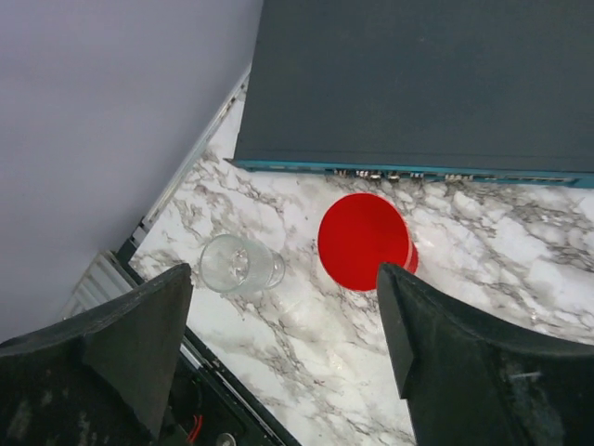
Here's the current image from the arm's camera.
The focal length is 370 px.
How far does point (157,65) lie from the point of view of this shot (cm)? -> 51.2 cm.
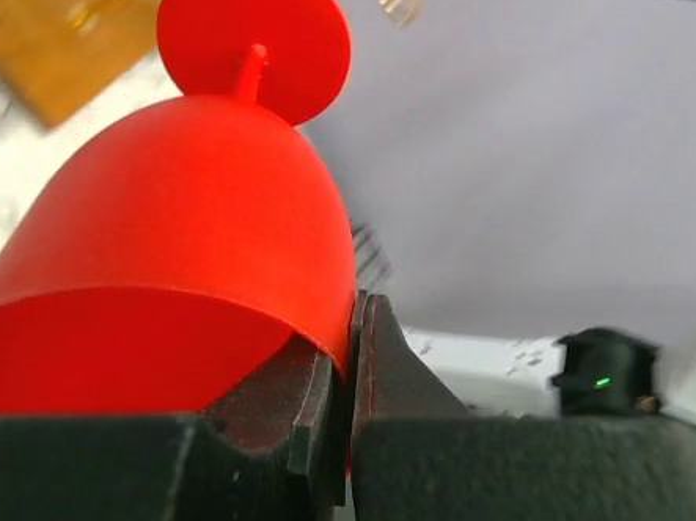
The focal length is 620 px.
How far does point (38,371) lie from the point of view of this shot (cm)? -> 13.5 cm.
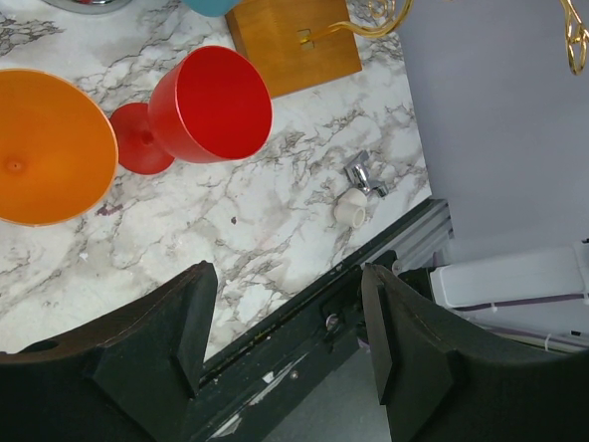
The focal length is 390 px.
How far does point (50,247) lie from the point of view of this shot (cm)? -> 36.3 cm.
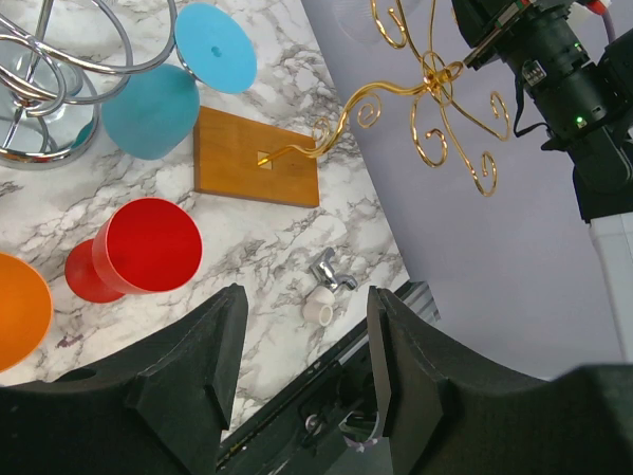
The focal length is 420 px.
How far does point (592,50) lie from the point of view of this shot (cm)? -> 54.5 cm.
